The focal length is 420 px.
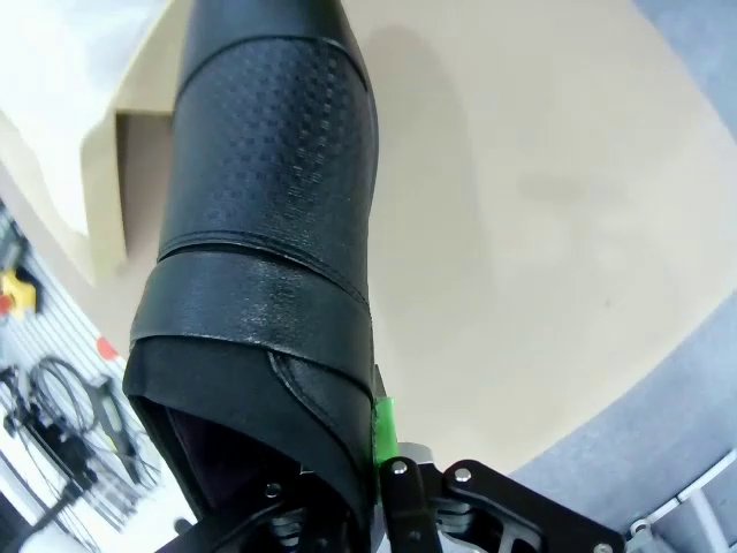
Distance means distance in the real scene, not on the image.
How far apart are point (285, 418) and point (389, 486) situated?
31mm

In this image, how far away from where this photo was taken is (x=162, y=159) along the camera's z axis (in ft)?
1.11

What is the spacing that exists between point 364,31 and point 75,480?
1.00 meters

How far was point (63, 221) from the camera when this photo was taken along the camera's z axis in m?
0.35

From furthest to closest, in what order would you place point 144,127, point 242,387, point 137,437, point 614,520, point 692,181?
point 614,520 → point 137,437 → point 144,127 → point 692,181 → point 242,387

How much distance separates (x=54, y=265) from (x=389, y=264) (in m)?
0.41

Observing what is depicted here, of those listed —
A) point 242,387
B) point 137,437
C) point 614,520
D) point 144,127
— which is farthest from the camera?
point 614,520

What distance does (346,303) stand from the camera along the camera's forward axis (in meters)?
0.10

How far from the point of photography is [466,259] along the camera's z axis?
0.31m

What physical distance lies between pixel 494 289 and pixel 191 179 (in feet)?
0.85

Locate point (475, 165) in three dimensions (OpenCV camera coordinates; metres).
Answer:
(0.077, -0.086, 0.287)

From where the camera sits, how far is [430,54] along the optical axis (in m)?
0.27

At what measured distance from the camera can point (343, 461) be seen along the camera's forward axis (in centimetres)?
9.2

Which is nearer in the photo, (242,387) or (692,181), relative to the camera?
(242,387)

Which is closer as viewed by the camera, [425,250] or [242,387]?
[242,387]

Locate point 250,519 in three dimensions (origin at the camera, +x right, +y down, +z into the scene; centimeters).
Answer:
(-2.7, 5.3, 8.3)

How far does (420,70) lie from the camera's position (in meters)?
0.27

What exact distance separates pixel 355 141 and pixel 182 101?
57 millimetres

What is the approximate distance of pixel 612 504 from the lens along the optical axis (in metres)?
1.35

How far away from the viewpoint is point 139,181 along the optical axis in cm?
35.0

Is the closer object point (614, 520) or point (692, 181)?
point (692, 181)

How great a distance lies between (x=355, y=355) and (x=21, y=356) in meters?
1.02

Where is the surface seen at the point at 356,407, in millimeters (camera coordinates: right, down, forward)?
(-3, 30, 100)
